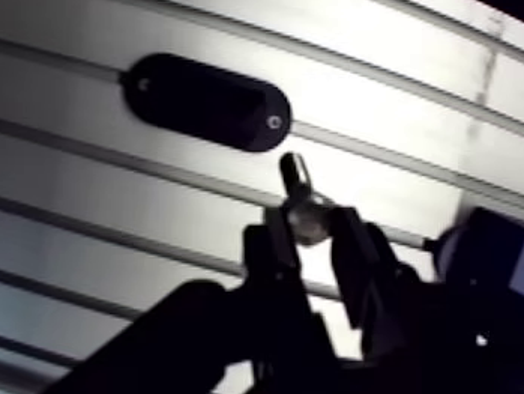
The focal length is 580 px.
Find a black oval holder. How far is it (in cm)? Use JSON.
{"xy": [206, 101], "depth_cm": 34.6}
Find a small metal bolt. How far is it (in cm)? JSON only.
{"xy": [299, 191], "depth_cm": 18.6}
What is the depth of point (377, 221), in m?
0.376
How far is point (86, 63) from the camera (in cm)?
35.3
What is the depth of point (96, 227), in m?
0.372
